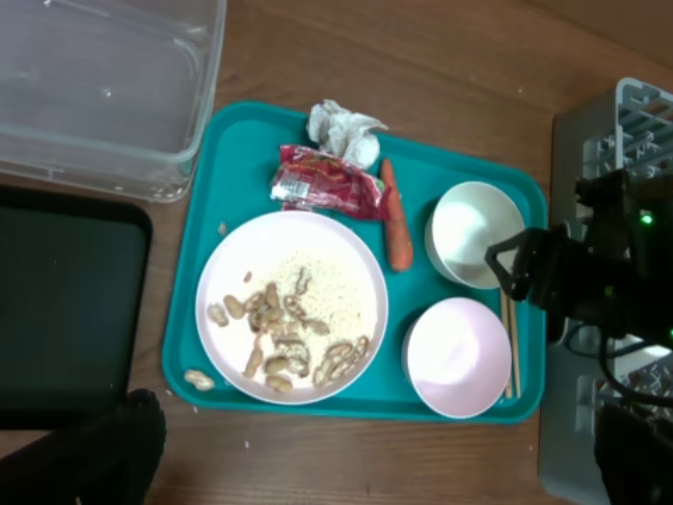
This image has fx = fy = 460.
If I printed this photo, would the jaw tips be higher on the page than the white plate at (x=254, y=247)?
no
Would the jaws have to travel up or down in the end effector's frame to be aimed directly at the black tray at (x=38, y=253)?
down
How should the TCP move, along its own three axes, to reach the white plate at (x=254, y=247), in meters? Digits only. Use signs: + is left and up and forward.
(0.125, -0.119, 0.333)
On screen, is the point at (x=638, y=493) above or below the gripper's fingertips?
below
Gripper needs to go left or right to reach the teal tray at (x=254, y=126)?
left
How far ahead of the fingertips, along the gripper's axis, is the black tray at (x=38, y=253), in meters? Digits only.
0.281
